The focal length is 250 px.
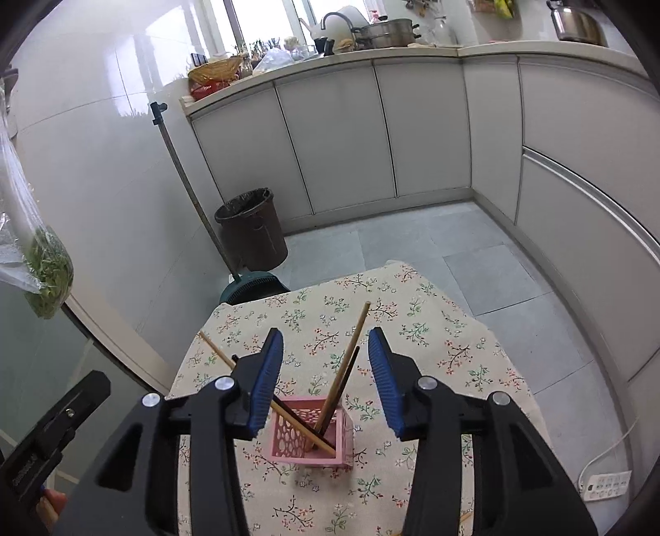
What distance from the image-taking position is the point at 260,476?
0.852 feet

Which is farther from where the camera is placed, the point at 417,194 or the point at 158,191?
the point at 417,194

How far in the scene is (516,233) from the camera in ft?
2.623

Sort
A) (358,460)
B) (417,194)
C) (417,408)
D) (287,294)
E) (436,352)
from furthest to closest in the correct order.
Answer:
(417,194)
(287,294)
(436,352)
(358,460)
(417,408)

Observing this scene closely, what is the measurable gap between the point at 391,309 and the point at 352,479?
286mm

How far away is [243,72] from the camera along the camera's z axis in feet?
3.750

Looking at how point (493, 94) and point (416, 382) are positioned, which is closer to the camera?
point (416, 382)

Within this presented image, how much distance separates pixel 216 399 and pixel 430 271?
89.0 centimetres

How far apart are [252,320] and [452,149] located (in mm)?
1102

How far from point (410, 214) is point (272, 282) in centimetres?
73.5

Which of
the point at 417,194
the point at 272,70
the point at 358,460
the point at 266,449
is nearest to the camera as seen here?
the point at 358,460

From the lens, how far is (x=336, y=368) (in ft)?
1.207

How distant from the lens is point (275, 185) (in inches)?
43.01

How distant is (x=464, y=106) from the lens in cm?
82.1

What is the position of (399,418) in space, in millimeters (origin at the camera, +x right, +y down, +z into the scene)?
(23, 45, 67)

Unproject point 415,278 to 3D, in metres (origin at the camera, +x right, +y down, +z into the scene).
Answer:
(0.175, 0.011, 0.474)

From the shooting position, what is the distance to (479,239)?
91.1 centimetres

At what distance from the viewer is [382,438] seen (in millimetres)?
275

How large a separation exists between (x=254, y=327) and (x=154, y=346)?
36.1 cm

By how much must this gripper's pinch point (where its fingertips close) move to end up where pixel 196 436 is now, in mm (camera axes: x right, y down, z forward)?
(-36, 8, -77)

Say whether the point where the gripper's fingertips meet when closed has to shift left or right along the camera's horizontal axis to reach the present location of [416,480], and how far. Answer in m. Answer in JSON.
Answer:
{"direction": "right", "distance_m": 0.021}

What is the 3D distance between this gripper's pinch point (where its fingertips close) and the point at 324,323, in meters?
0.320

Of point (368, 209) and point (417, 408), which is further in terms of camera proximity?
point (368, 209)

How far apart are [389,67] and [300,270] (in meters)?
0.939

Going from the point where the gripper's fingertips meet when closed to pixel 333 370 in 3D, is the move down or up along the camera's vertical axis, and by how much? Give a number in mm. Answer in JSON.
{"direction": "down", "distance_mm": 112}

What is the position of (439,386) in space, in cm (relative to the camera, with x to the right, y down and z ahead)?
(3.9, 3.8, 7.4)

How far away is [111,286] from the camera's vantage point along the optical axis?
0.450 m
